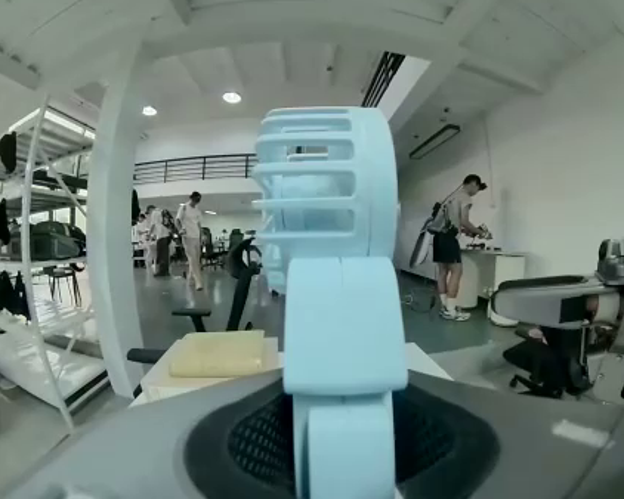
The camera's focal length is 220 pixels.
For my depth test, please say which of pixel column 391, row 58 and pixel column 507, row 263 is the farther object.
pixel column 391, row 58
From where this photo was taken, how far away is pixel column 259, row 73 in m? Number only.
4.74
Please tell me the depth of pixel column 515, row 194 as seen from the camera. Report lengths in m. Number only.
1.86
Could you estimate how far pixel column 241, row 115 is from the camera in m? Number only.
5.72
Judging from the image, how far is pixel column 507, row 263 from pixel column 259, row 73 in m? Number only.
6.39
